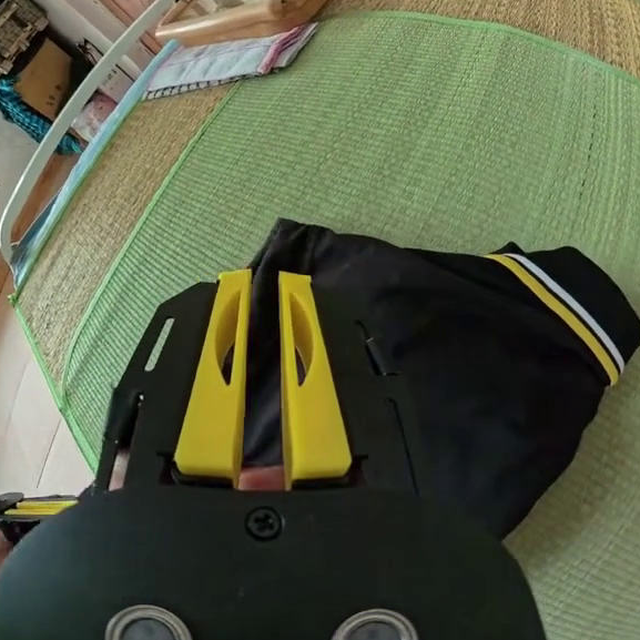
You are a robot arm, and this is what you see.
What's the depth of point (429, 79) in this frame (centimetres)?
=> 27.3 cm
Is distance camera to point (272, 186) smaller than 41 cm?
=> yep
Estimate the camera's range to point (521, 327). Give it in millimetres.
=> 197 mm
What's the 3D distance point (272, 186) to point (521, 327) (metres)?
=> 0.274 m
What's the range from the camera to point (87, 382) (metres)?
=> 0.350 m
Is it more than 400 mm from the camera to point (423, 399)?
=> nope
